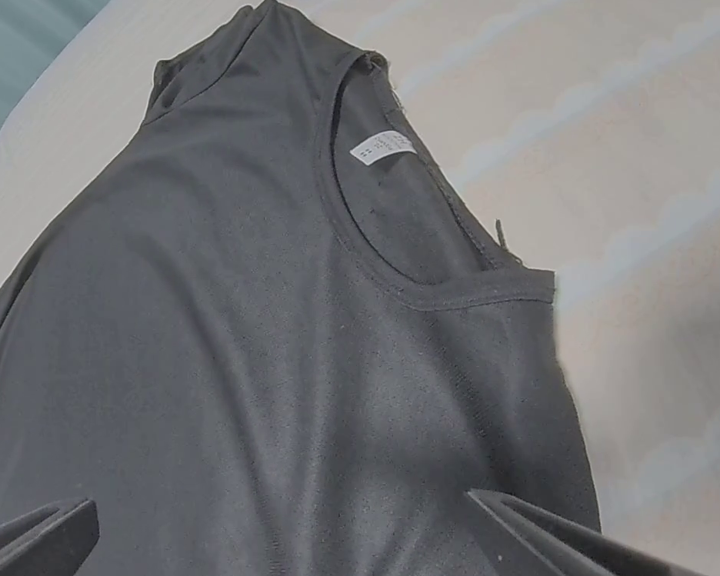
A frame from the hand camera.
less depth (the surface at (284, 114) vs the surface at (563, 394))	the surface at (563, 394)
the surface at (556, 52) vs the surface at (110, 194) nearer camera	the surface at (556, 52)
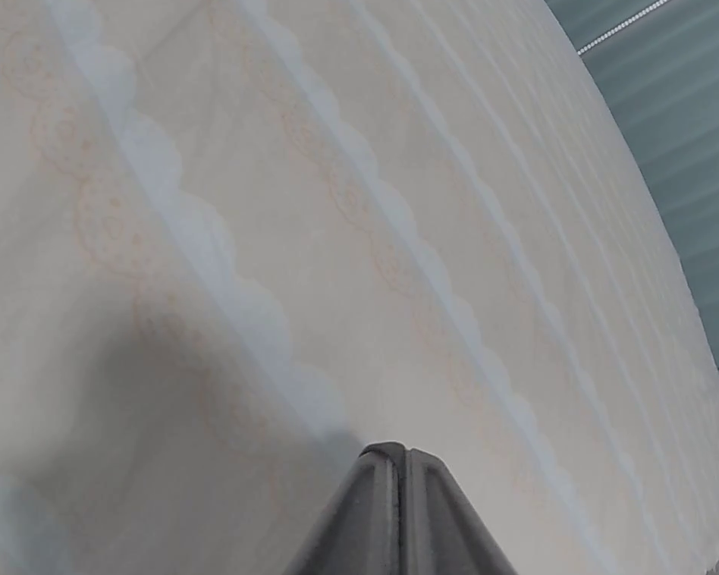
less depth (the surface at (83, 158) vs the surface at (452, 353))	the surface at (83, 158)
the surface at (557, 170) vs the surface at (451, 302) nearer camera	the surface at (451, 302)
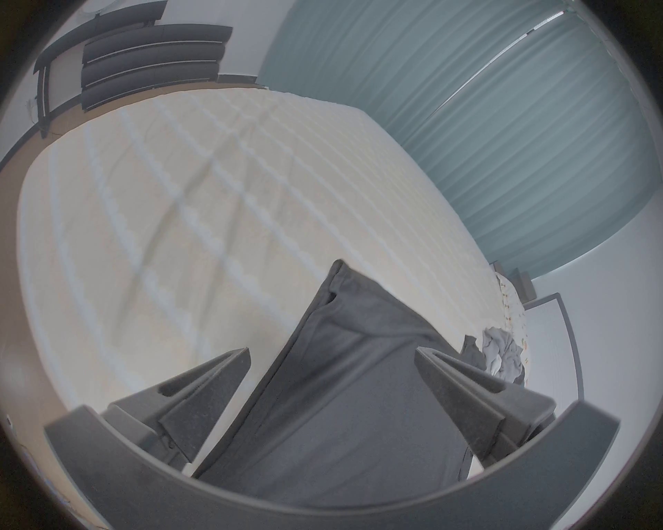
less depth (the surface at (347, 342) vs the surface at (388, 174))	the surface at (347, 342)
the surface at (487, 350) vs the surface at (336, 174) nearer camera	the surface at (336, 174)
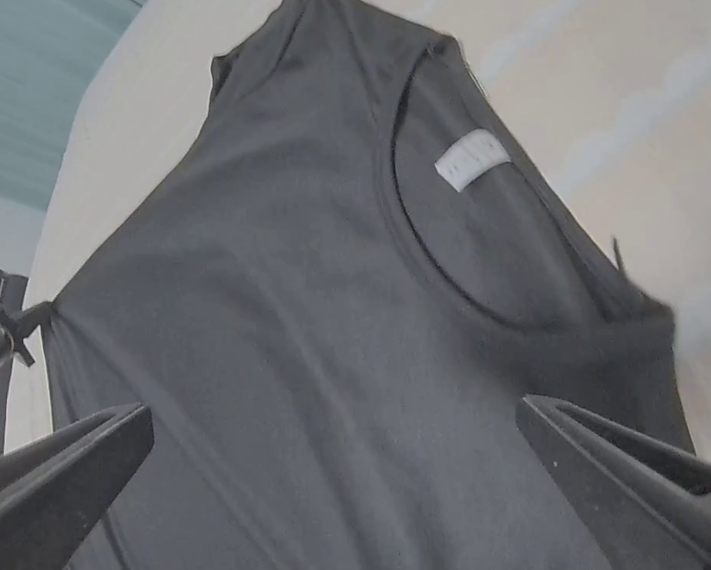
less depth (the surface at (206, 45) vs the surface at (310, 267))	the surface at (310, 267)
the surface at (82, 501) vs the surface at (323, 485) nearer camera	the surface at (82, 501)
